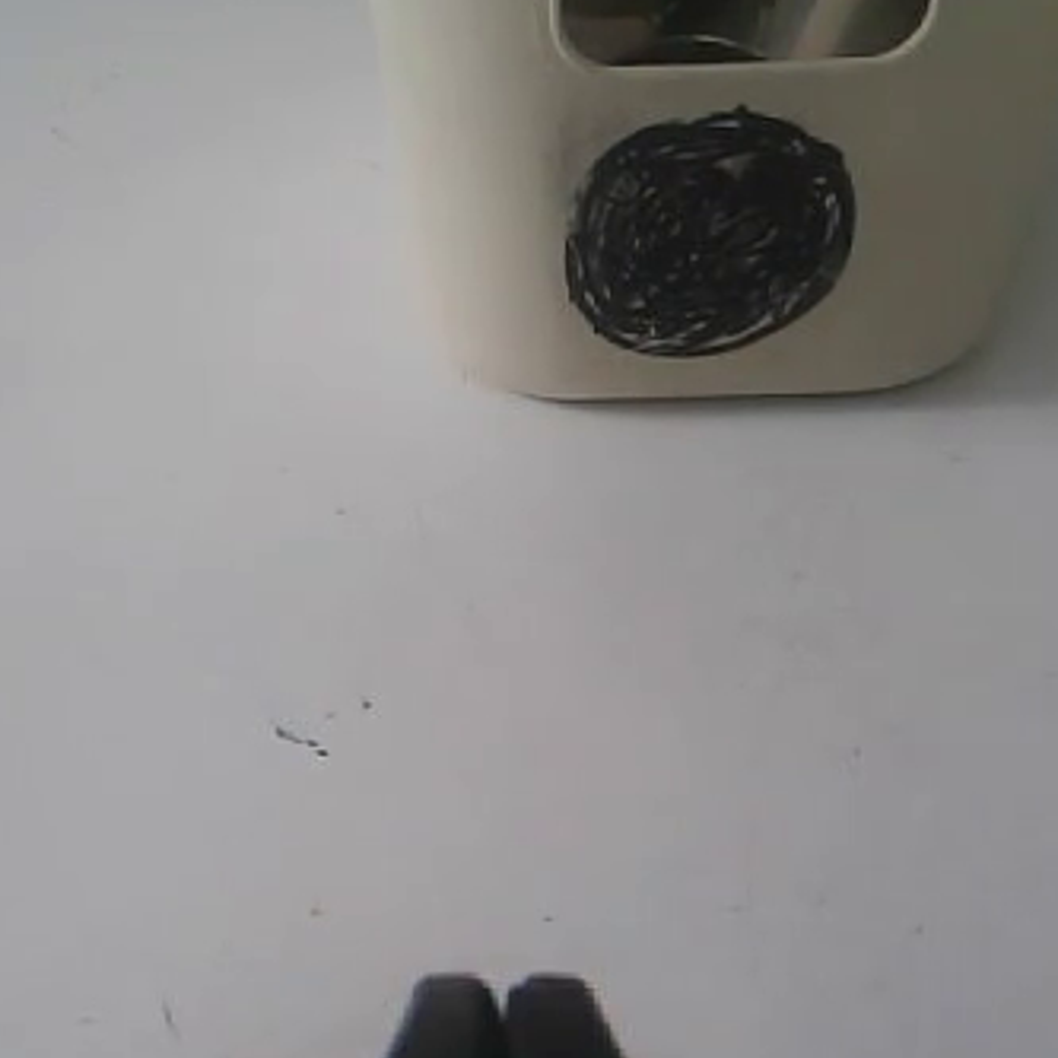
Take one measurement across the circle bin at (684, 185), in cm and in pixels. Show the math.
Actual span: about 14.4 cm
Opposite edges: (408, 189), (1034, 189)
Span in the image = 1034 - 408 = 626 px
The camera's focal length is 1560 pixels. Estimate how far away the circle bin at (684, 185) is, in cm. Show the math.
Depth = focal length * actual span / span in the image = 1560 * 14.4 / 626 = 35.9 cm
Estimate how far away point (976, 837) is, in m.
0.293
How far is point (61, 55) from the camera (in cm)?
58.4
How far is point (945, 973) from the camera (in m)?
0.270
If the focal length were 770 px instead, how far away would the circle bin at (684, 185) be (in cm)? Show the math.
Depth = focal length * actual span / span in the image = 770 * 14.4 / 626 = 17.7 cm
